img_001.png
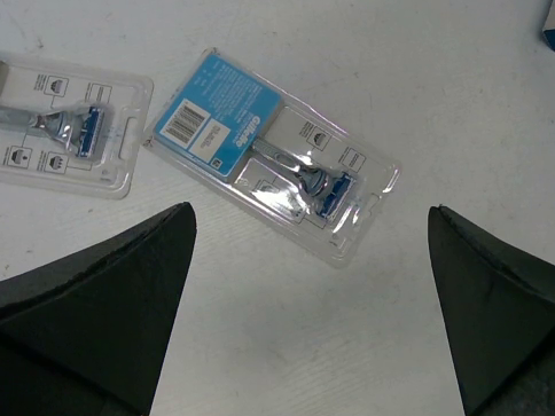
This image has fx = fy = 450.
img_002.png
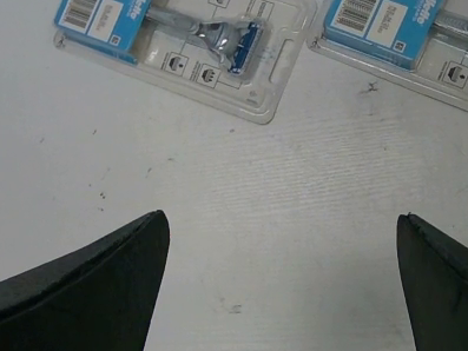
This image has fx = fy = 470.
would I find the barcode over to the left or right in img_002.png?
Right.

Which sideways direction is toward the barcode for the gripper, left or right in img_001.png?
Left.

